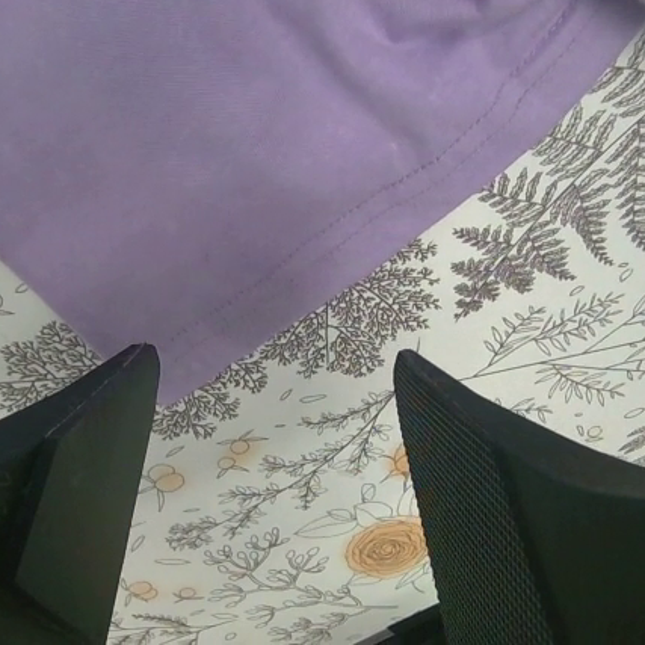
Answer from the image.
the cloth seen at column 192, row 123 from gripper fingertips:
6.4 centimeters
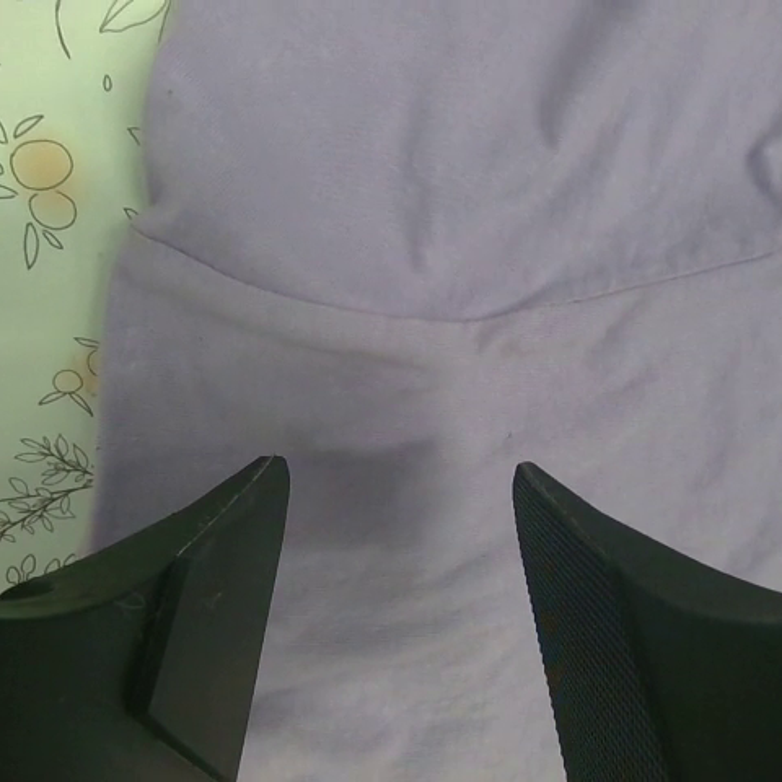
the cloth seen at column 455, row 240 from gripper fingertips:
6.6 centimeters
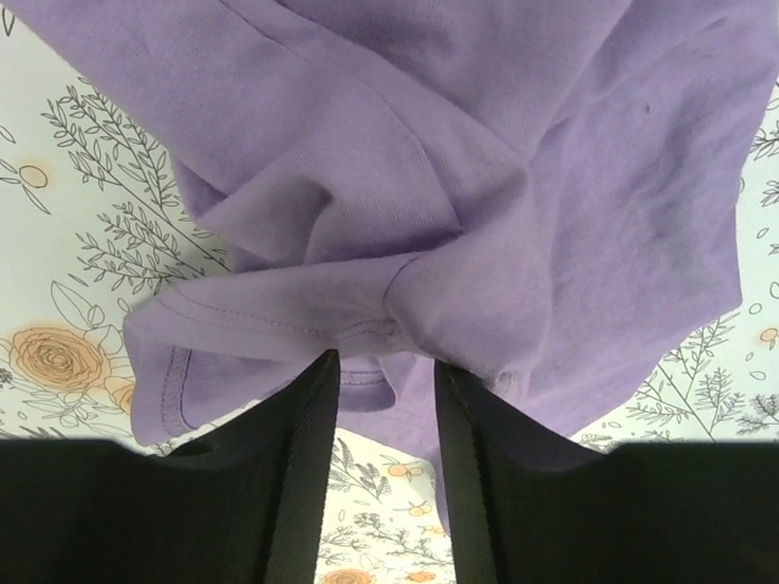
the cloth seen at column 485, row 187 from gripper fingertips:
6.3 centimeters
